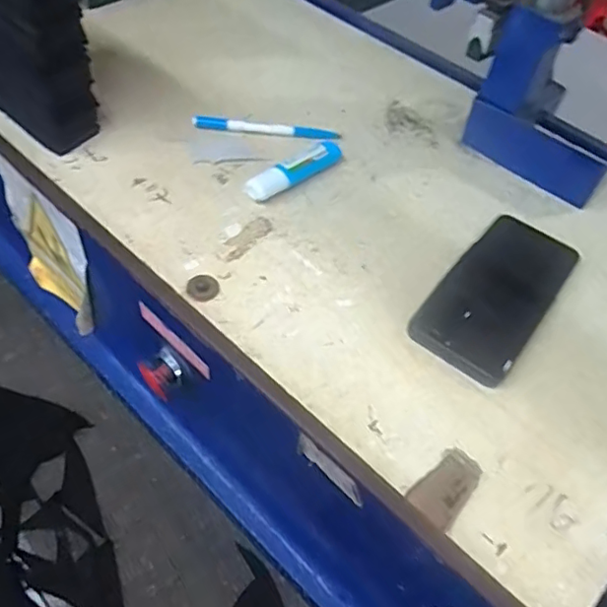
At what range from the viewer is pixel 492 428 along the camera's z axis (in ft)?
1.247

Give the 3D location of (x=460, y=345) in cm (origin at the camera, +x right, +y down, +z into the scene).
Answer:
(11.4, 3.0, 41.7)

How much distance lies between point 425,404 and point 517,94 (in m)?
0.312

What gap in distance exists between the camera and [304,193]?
502 mm

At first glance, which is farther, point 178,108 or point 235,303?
point 178,108

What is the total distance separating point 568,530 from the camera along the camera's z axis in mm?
341

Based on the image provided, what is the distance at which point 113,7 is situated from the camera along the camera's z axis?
67.6 centimetres

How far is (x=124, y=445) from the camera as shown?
2.110ft

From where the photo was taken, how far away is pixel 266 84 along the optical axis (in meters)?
0.608

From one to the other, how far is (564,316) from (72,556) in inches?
19.86

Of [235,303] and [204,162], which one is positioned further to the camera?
[204,162]

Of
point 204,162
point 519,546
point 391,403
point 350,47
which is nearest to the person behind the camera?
point 519,546

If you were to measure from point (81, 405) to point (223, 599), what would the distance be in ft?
0.875

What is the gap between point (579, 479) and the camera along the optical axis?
0.362 m

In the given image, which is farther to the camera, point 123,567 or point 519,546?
point 123,567

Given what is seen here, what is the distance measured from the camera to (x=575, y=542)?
33.6 cm

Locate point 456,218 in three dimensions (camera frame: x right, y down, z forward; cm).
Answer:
(13.3, -7.4, 49.8)

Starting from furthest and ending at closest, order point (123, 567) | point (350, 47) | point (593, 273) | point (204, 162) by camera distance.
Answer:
point (350, 47) → point (123, 567) → point (204, 162) → point (593, 273)

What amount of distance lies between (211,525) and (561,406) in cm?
37.8

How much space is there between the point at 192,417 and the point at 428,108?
39.4cm

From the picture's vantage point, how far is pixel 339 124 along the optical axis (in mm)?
577

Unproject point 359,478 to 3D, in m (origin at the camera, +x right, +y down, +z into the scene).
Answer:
(0.033, 0.105, 0.346)

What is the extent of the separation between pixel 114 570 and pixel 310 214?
39.6 centimetres
